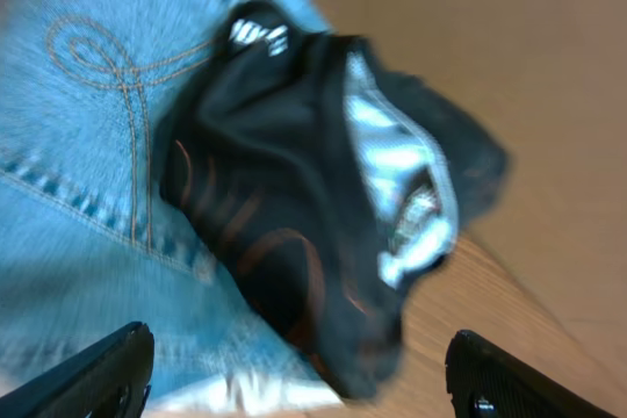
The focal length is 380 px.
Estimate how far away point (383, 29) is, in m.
0.285
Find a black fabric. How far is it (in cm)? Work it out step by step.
Location: (264, 184)
Endpoints: (189, 218), (364, 191)
Apparent size = √((364 - 189)² + (218 - 191)²) = 177 px
Real size ≈ 8.6 cm
Distance = focal length × real size / apparent size = 380 × 8.6 / 177 = 18.5 cm
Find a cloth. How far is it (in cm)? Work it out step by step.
Location: (329, 166)
Endpoints: (184, 93), (426, 271)
Apparent size = √((426 - 184)² + (271 - 93)²) = 300 px
Real size ≈ 16.0 cm
Distance = focal length × real size / apparent size = 380 × 16.0 / 300 = 20.3 cm
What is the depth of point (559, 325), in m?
0.619
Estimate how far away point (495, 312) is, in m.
0.497
